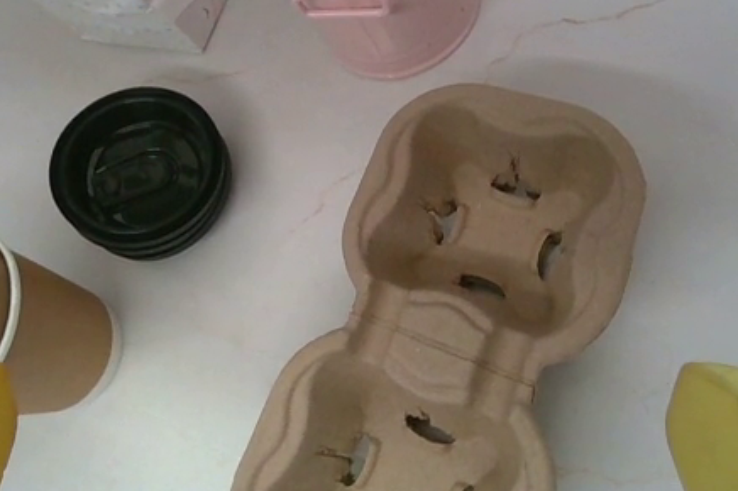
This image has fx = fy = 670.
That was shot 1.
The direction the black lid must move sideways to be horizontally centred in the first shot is right.
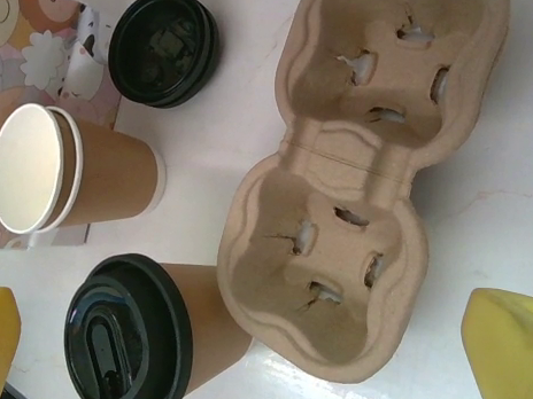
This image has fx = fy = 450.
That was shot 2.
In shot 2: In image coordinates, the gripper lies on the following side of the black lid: right.
